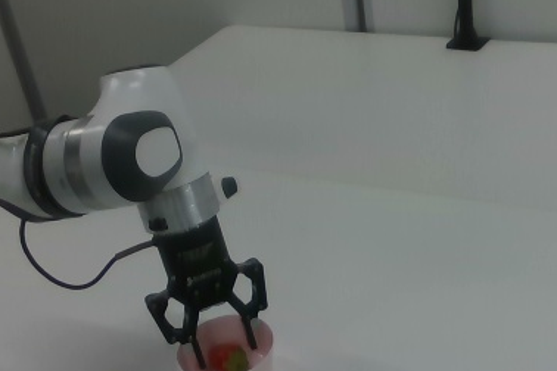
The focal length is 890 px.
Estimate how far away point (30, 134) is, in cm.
91.1
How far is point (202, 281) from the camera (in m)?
1.03
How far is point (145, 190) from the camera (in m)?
0.89
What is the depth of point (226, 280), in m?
1.04
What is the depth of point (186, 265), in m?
0.99
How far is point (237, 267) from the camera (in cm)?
104.5
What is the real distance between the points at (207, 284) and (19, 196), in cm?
23.4
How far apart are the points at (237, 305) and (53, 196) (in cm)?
25.5
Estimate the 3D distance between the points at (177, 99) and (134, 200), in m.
0.14
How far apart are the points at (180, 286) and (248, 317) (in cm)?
9.0
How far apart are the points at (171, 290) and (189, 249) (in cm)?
6.2
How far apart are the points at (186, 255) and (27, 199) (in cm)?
18.0
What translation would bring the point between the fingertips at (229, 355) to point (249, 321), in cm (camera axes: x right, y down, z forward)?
2.6, -4.1, -0.9
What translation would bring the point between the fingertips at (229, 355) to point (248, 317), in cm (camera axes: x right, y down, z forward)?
2.5, -4.8, -1.7
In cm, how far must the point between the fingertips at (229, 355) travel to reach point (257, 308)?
6.9
